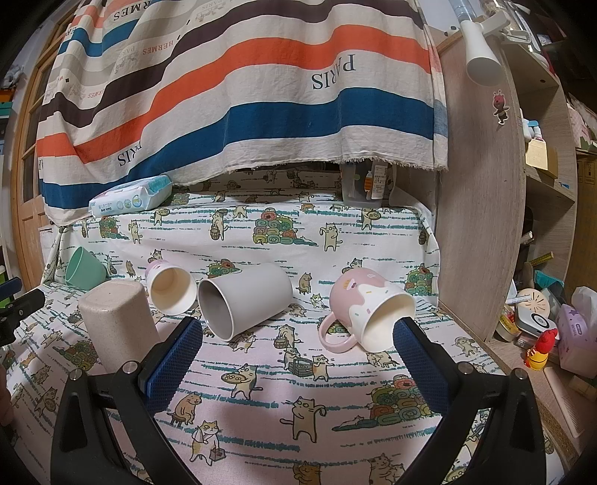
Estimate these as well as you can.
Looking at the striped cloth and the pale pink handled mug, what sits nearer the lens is the pale pink handled mug.
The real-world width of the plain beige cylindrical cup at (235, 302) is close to 0.070 m.
